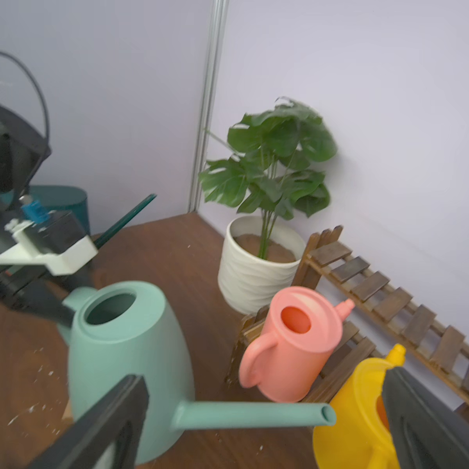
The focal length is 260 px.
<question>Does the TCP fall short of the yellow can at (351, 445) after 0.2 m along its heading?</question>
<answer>nope</answer>
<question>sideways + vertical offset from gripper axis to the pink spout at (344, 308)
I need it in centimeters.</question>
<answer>12.6 cm to the right / 17.4 cm down</answer>
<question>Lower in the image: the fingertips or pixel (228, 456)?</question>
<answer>pixel (228, 456)</answer>
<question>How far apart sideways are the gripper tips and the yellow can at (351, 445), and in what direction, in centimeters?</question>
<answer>9.1 cm to the right</answer>
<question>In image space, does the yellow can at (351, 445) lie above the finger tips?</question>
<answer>nope</answer>
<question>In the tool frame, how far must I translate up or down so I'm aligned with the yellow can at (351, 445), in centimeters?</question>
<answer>19.7 cm down</answer>
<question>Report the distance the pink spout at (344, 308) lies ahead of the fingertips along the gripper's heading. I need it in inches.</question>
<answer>around 9.5 in</answer>
